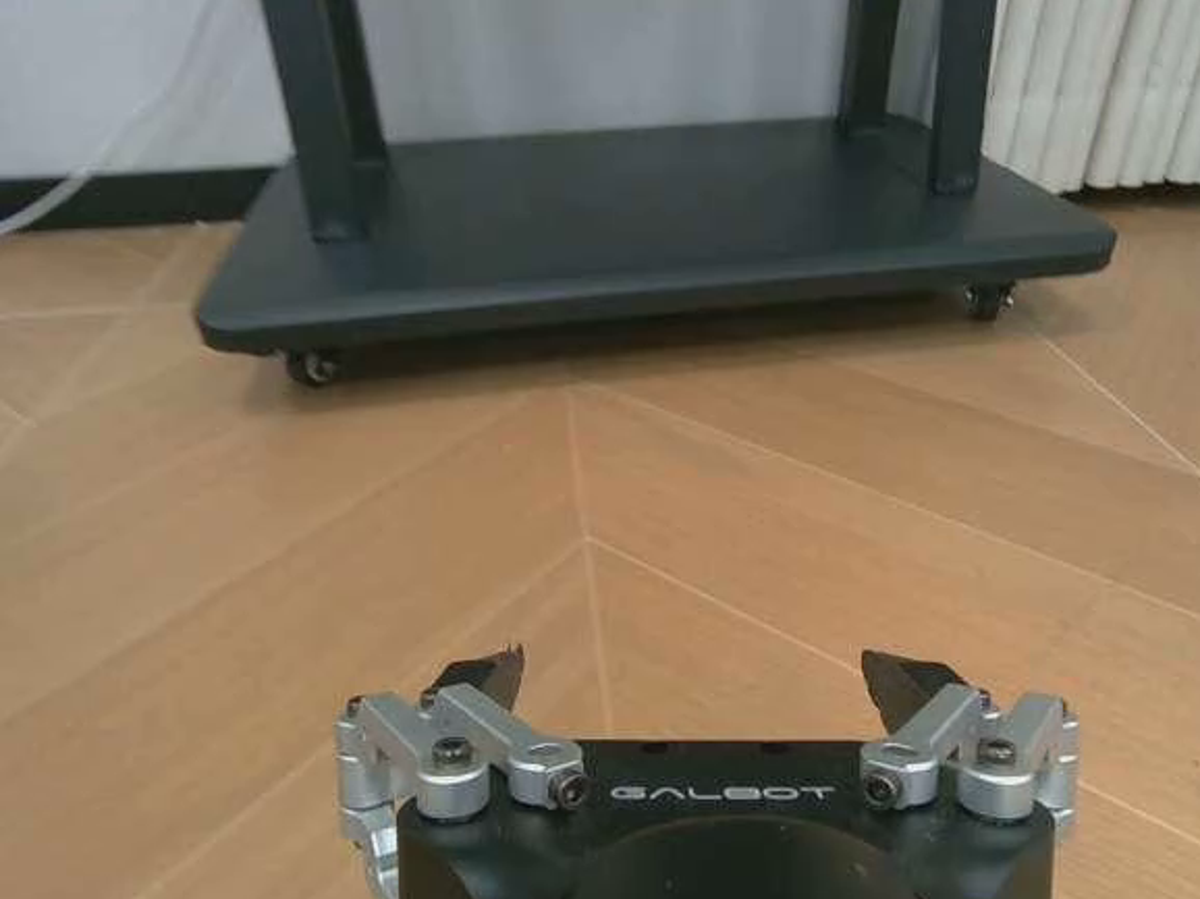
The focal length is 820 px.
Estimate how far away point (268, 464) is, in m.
0.541
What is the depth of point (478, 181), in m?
0.755
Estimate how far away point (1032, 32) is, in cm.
78.8
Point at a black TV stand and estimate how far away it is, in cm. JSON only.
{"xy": [376, 239], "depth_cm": 63.7}
